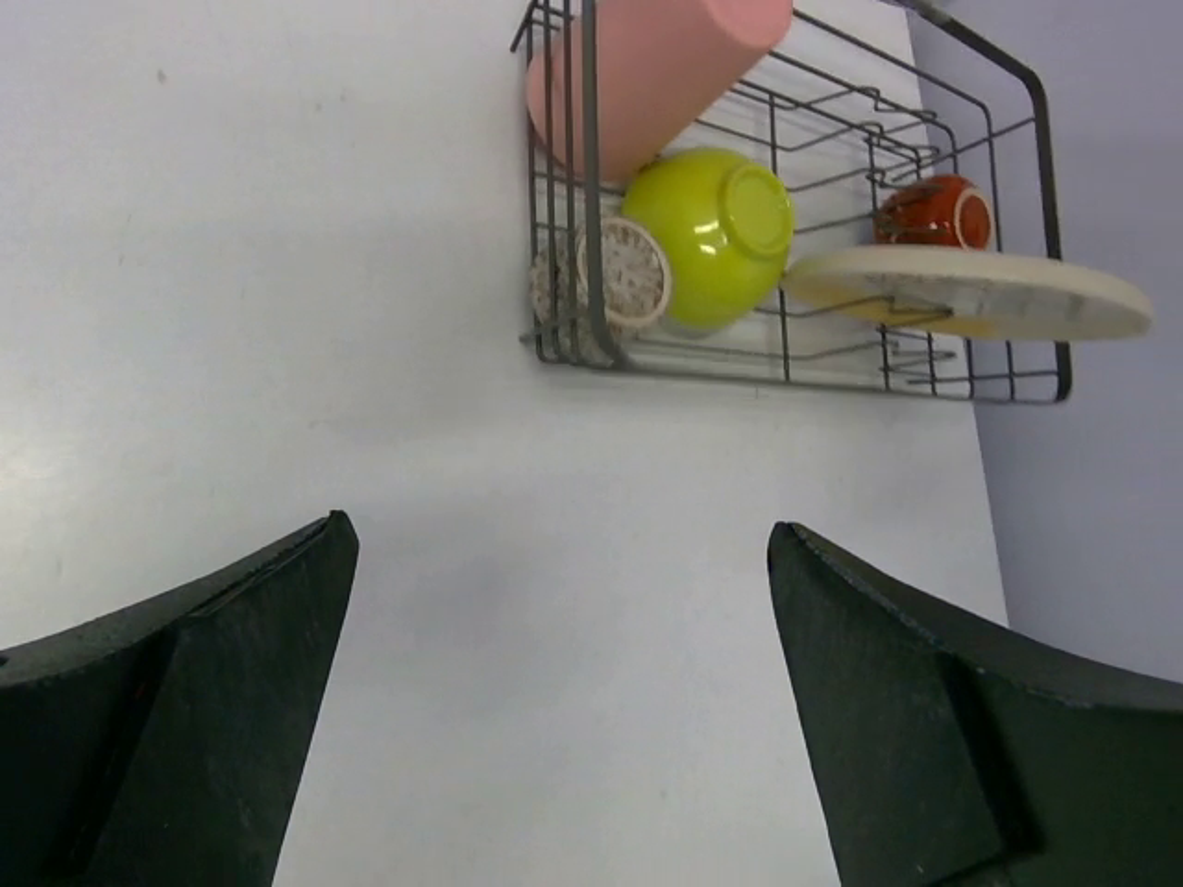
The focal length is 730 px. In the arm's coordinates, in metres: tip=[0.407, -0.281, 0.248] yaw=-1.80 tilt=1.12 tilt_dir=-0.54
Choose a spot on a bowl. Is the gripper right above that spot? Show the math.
Bowl: pixel (712, 207)
Going straight down, the gripper lands at: (311, 543)
Offset right in the picture ≈ 0.183 m
Offset up in the picture ≈ 0.188 m
Picture right, in the arm's axes = (cos(yaw), sin(yaw)) = (cos(-1.80), sin(-1.80)) = (-0.227, -0.974)
Picture up, in the arm's axes = (-sin(yaw), cos(yaw)) = (0.974, -0.227)
Move = offset right × picture right + offset up × picture up = 0.183 × (-0.227, -0.974) + 0.188 × (0.974, -0.227) = (0.142, -0.221) m
Goal = tip + move = (0.407, -0.281) + (0.142, -0.221) = (0.549, -0.502) m
Distance to move = √(0.142² + (-0.221)²) = 0.263 m
Lined up (within 0.02 m)? 0.263 ≥ 0.02, so no
